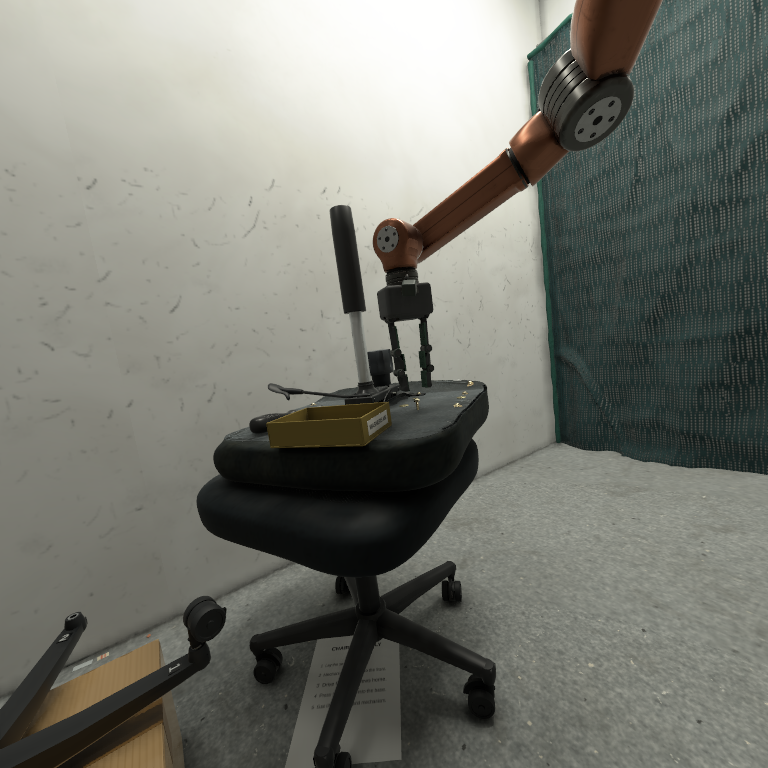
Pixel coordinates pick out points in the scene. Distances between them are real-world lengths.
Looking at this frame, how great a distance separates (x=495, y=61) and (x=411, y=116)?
712 mm

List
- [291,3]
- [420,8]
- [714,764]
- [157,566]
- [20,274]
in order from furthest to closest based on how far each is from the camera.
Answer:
1. [420,8]
2. [291,3]
3. [157,566]
4. [20,274]
5. [714,764]

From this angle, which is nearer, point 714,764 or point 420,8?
point 714,764

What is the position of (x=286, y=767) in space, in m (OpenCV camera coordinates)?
(-0.174, 0.685, 0.642)

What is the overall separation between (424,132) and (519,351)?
1.141 metres

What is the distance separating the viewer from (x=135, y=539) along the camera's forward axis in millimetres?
1020

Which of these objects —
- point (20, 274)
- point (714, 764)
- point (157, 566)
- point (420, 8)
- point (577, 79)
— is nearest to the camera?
point (577, 79)

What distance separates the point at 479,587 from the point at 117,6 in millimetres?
1886

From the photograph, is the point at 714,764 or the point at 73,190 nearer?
the point at 714,764

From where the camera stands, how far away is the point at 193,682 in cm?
84.4

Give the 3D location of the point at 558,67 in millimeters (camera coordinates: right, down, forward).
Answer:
(250, -453, 515)

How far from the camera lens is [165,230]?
1.045 metres

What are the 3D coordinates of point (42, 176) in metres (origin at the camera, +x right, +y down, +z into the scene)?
(-0.854, -0.519, 0.900)

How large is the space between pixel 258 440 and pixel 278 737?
58.2 cm

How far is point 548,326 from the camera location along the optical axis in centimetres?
202.9

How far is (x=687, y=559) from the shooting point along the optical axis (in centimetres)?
102.1

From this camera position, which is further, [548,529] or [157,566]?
[548,529]

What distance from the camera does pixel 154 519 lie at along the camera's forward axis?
1044 mm

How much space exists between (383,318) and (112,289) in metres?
0.801

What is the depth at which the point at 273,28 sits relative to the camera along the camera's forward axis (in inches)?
47.35

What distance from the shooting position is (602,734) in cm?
62.6

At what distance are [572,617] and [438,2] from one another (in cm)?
237.8

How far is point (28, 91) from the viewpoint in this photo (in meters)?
0.883
